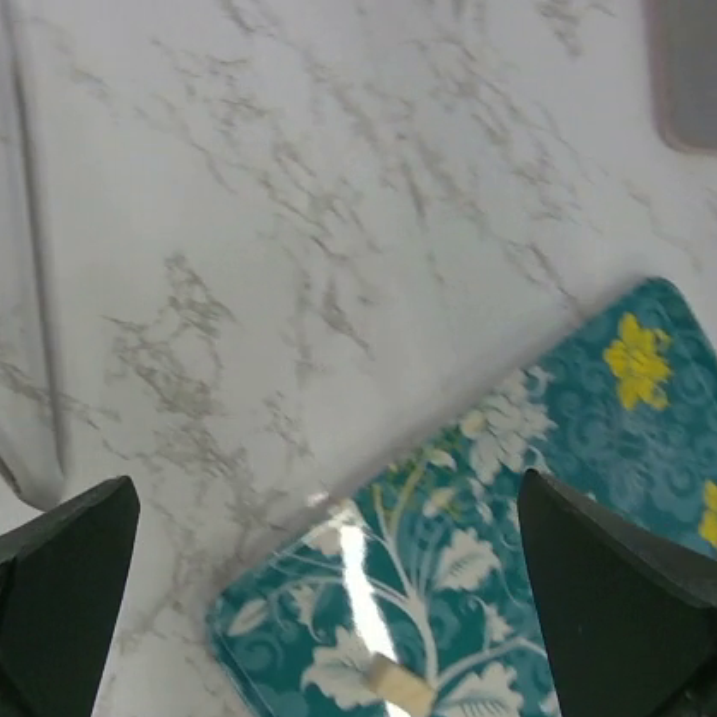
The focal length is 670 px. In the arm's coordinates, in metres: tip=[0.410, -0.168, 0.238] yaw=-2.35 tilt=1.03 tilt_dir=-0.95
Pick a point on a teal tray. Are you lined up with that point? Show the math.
Teal tray: at (632, 413)
Where the gripper would land, going straight down: (214, 491)
Gap right in the image ≈ 0.273 m
Gap up in the image ≈ 0.051 m
Image right, in the arm's axes = (cos(yaw), sin(yaw)) = (cos(-2.35), sin(-2.35)) = (-0.703, -0.711)
Image up, in the arm's axes = (-sin(yaw), cos(yaw)) = (0.711, -0.703)
Move = gap right * image right + gap up * image up = 0.273 * (-0.703, -0.711) + 0.051 * (0.711, -0.703) = (-0.156, -0.230) m
New position = tip + move = (0.410, -0.168) + (-0.156, -0.230) = (0.254, -0.398) m
Length of the move = sqrt((-0.156)^2 + (-0.230)^2) = 0.278 m
Lined up (within 0.02 m)? 0.278 >= 0.02, so no
